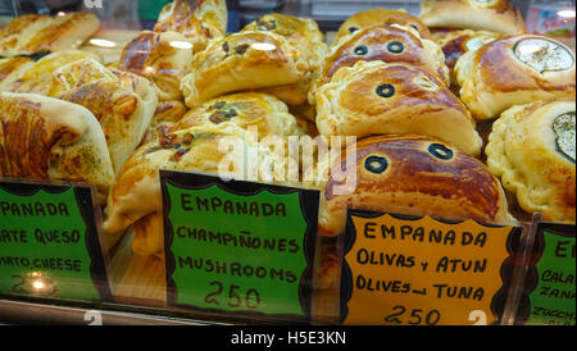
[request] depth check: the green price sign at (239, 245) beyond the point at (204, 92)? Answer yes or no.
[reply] No.
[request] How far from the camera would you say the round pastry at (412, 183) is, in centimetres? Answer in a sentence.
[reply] Measured from the camera, the round pastry at (412, 183) is 45.5 cm away.
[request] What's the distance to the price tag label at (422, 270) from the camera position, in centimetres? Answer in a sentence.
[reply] Along the camera's viewing axis, the price tag label at (422, 270) is 45.1 cm out.
